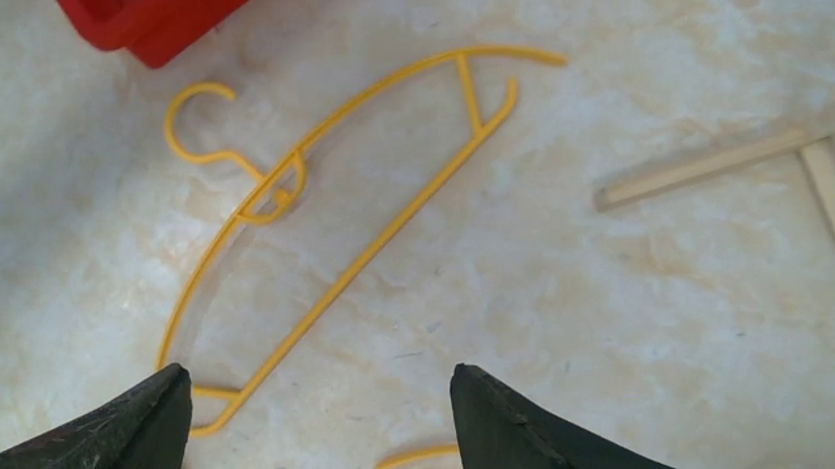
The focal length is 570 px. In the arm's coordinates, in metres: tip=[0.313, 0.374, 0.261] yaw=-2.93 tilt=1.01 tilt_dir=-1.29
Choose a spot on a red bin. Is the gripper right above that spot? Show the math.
Red bin: pixel (145, 15)
Going straight down, the gripper lands at: (371, 375)
Gap right in the picture ~ -0.136 m
Gap up in the picture ~ 0.224 m
Picture right, in the arm's axes = (cos(yaw), sin(yaw)) = (cos(-2.93), sin(-2.93)) = (-0.978, -0.210)
Picture up, in the arm's axes = (-sin(yaw), cos(yaw)) = (0.210, -0.978)
Move = gap right * picture right + gap up * picture up = -0.136 * (-0.978, -0.210) + 0.224 * (0.210, -0.978) = (0.180, -0.191) m
New position = tip + move = (0.313, 0.374) + (0.180, -0.191) = (0.493, 0.183) m
Distance to move = sqrt(0.180**2 + (-0.191)**2) = 0.262 m
Lined up (within 0.02 m)? 0.262 >= 0.02, so no
